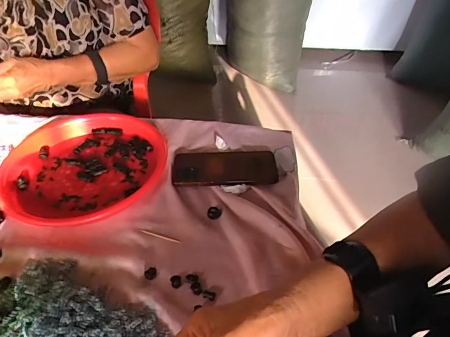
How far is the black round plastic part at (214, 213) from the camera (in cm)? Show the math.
Edges: (206, 213), (222, 213)
Actual size parallel to the image plane ≈ 2.2 cm
Size in pixels = 222 − 206 = 16 px
Focal length ≈ 360 px
Depth = focal length × actual size / size in pixels = 360 × 2.2 / 16 = 49.5 cm
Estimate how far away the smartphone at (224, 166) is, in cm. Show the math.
Edges: (171, 169), (277, 168)
Actual size parallel to the image plane ≈ 17.1 cm
Size in pixels = √((277 − 171)² + (169 − 168)²) = 106 px
Depth = focal length × actual size / size in pixels = 360 × 17.1 / 106 = 58.1 cm
